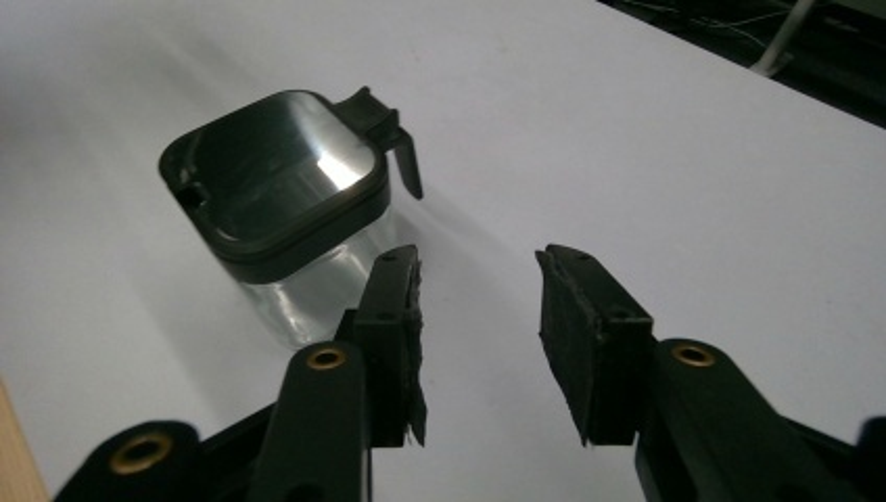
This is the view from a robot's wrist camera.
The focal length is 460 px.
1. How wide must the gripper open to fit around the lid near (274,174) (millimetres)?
91mm or so.
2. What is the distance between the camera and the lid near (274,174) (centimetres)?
The lid near (274,174) sits about 17.0cm away.
